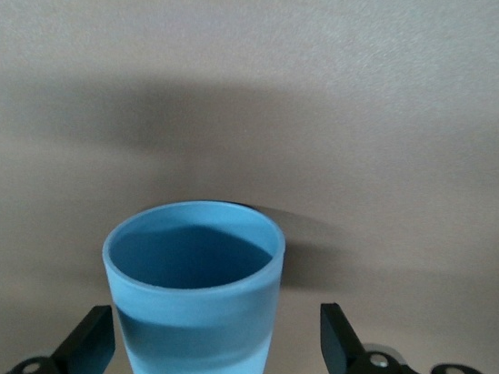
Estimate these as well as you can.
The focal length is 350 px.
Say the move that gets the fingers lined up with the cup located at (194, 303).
Left 0.3 inches; up 0.8 inches
